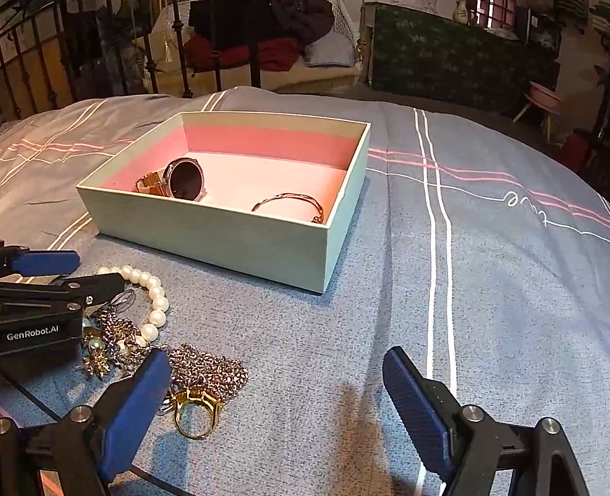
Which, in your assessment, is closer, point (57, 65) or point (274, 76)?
point (57, 65)

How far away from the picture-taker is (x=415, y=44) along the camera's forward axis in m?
1.884

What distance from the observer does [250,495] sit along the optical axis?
0.096 meters

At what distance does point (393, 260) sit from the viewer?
203 millimetres

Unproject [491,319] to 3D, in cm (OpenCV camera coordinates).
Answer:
(12.2, 4.3, 17.0)

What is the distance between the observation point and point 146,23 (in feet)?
5.276

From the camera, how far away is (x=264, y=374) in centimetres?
14.1

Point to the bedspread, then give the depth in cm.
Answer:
[500, 293], 18.5 cm

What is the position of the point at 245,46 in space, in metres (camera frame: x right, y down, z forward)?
(-0.268, -1.015, 1.294)

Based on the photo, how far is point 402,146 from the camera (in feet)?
1.094

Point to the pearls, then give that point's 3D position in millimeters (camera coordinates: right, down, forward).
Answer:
(155, 293), at (-89, 27, 168)

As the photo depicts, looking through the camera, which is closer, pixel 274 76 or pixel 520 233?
pixel 520 233

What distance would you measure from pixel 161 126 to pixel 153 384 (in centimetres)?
26.6

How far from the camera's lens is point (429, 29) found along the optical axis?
5.871 ft

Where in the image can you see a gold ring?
(194, 411)

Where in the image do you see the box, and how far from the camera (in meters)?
(224,238), 0.174 meters

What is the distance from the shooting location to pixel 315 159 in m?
0.287

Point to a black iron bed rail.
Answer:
[114, 42]

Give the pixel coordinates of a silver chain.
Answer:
(214, 369)

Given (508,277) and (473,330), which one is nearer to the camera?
(473,330)

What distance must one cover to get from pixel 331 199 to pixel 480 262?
12.8 cm

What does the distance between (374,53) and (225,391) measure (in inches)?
96.89

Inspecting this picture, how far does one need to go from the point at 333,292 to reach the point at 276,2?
1.812m
